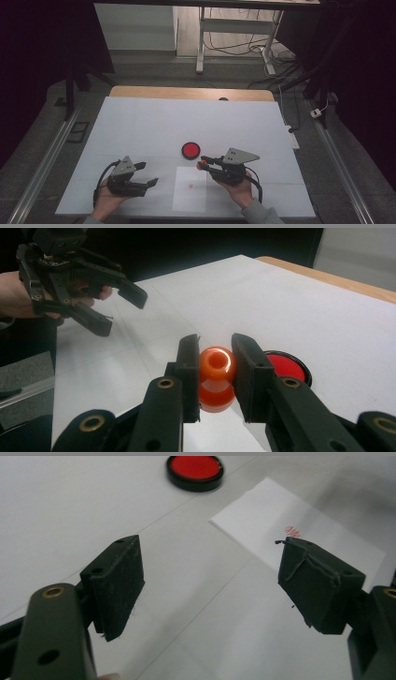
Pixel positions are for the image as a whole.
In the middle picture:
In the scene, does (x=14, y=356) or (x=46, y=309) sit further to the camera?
(x=14, y=356)

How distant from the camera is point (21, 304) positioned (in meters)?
0.24

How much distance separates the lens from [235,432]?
7.18 inches

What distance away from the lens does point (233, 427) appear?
0.19m

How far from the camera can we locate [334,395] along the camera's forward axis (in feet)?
0.67

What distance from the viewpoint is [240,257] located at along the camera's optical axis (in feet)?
1.88

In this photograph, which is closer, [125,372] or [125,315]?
[125,372]

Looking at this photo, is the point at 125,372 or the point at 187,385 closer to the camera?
the point at 187,385

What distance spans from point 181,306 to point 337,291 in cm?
29.2

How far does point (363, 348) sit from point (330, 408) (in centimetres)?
11.6

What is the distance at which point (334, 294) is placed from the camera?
368 mm

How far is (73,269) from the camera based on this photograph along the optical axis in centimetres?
23.5

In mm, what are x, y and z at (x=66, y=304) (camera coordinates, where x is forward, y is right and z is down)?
(203, -132, -36)

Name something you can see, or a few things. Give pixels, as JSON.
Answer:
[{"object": "orange stamp", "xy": [215, 378]}]

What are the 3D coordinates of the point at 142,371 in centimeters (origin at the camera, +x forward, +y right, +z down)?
(25.5, -6.9, 4.0)

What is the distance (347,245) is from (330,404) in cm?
161.6

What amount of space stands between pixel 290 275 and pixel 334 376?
30.1 cm

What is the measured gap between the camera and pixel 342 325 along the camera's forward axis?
29.6 cm
